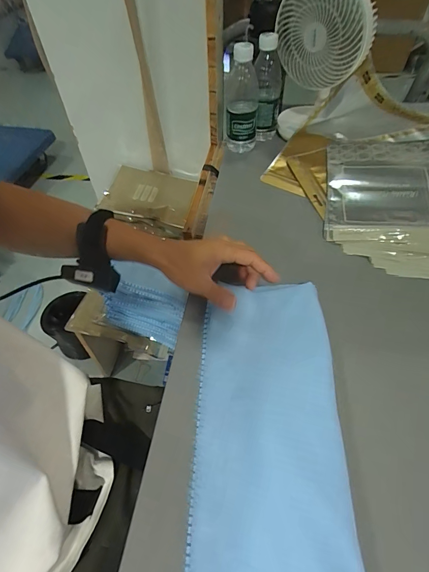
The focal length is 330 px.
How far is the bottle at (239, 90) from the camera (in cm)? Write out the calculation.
Opposite edges: (241, 41), (241, 153)
Actual size ≈ 20.5 cm
Size in the image = 153 - 41 = 112 px
Depth = focal length * actual size / size in the image = 330 * 20.5 / 112 = 60.4 cm
